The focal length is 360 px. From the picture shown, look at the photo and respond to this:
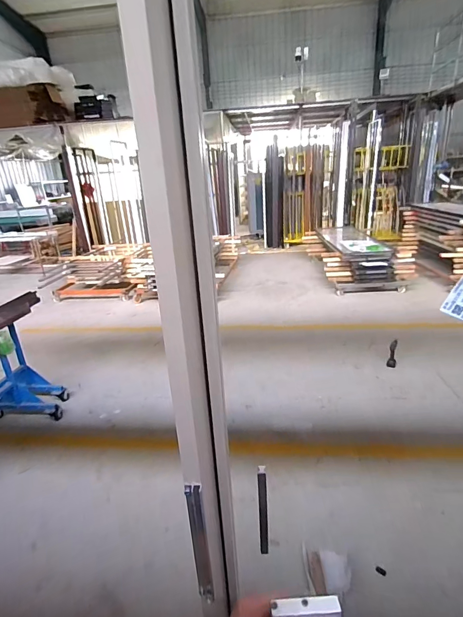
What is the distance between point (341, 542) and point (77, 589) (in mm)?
1270

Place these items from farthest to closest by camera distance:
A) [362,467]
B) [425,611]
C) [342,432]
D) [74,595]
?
[342,432] > [362,467] > [74,595] > [425,611]

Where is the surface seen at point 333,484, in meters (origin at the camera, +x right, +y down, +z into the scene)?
(0.577, 0.991, 2.009)

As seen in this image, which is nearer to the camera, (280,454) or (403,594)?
(403,594)

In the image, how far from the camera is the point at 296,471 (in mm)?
2083

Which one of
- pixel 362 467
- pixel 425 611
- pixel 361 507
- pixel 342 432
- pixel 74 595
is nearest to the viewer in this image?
pixel 425 611

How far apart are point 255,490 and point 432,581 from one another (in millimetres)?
895

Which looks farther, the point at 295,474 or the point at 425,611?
the point at 295,474

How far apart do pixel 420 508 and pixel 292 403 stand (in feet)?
3.161

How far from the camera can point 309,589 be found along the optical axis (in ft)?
5.057

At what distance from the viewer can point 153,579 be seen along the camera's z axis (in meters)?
1.686

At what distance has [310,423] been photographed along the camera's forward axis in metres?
2.376

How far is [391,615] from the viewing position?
148.5 centimetres

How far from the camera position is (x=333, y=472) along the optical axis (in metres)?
2.083

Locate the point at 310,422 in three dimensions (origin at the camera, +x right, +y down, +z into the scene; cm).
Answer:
(52.9, 76.3, 238.3)

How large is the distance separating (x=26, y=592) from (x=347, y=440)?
1871 mm

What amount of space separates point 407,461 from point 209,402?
218.2cm

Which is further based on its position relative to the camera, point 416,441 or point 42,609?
point 416,441

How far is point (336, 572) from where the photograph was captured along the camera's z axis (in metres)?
1.540

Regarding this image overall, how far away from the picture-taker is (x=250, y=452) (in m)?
2.212

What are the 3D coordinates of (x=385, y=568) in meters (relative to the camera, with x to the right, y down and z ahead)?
(0.711, 1.200, 1.641)

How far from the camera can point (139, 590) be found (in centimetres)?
165.3

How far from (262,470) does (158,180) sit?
16.66 inches
